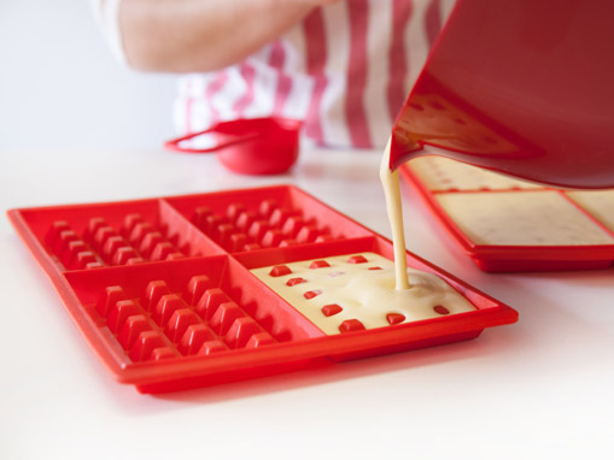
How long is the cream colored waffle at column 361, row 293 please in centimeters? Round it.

11

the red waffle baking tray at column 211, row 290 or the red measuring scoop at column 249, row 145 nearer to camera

red waffle baking tray

